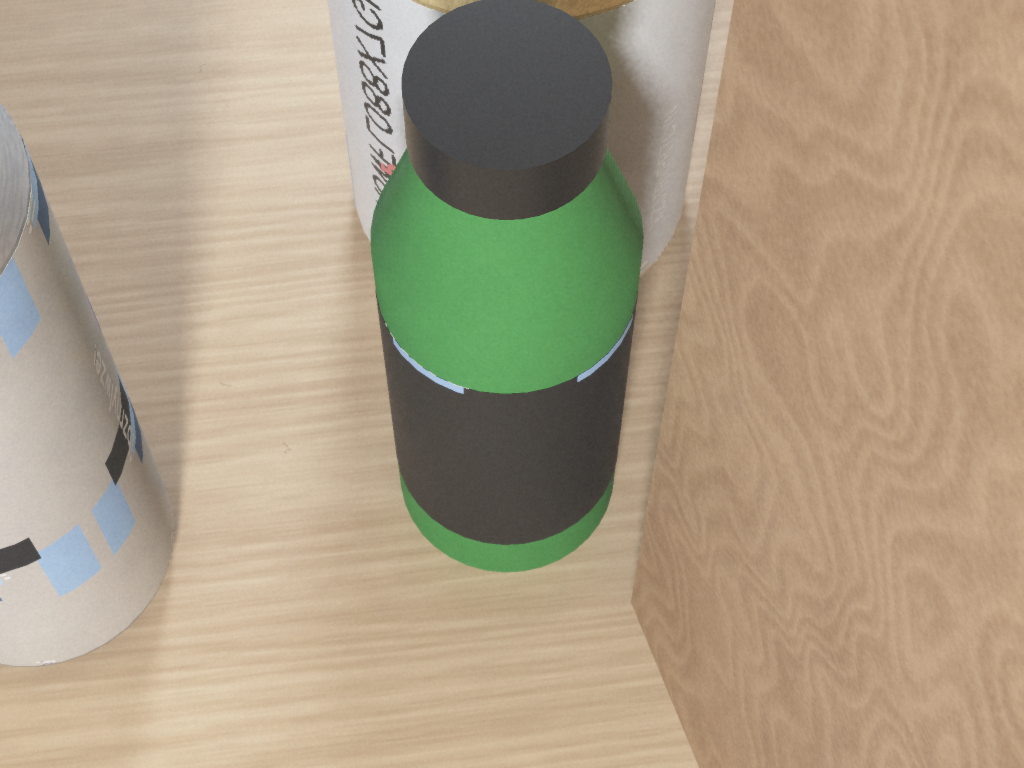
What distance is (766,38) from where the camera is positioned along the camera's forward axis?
194 millimetres

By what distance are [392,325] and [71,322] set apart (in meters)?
0.051

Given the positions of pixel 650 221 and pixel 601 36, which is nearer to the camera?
pixel 601 36

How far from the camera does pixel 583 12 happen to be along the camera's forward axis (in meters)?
0.302

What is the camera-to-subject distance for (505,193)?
10.20 inches

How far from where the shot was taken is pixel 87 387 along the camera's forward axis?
0.296m

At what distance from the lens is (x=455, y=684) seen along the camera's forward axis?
360 mm

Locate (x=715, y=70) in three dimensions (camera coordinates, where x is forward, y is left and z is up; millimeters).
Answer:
(427, -47, 73)

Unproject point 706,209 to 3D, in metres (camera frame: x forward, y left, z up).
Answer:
(0.234, -0.025, 0.022)

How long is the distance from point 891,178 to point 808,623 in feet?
0.298

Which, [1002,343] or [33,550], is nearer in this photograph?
[1002,343]

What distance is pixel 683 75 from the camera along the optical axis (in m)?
0.340

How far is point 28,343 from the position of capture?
0.882ft

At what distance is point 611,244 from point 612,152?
63mm

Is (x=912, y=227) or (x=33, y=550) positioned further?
(x=33, y=550)

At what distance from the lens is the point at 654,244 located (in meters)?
0.390

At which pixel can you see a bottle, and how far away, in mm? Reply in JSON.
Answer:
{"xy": [506, 285], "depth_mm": 277}

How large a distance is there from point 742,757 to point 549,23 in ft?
0.425
